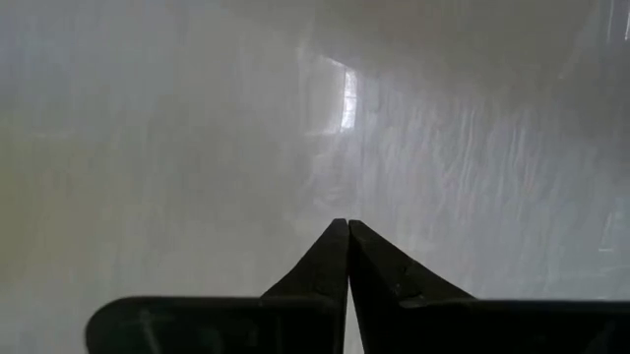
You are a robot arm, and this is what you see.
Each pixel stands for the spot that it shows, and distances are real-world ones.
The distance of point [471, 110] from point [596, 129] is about 94 mm.
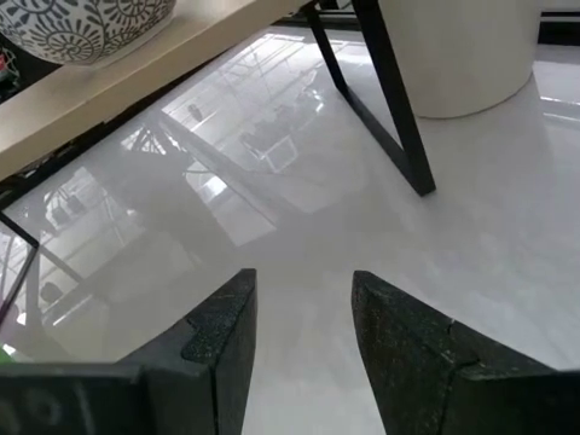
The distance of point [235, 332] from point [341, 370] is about 152 mm.
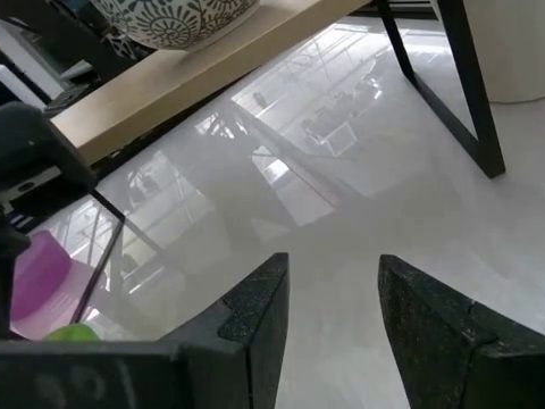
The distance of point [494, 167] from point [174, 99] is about 208 mm.
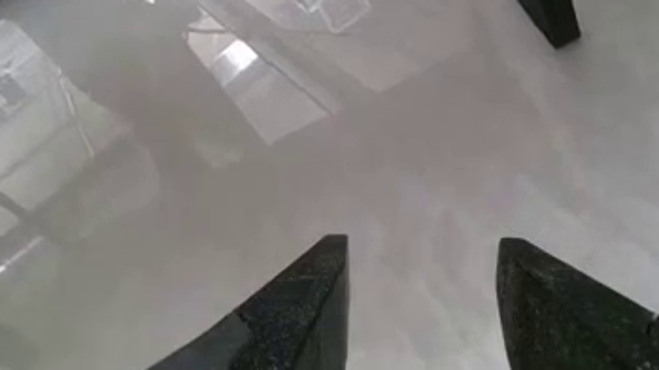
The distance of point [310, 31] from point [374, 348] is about 198 mm.
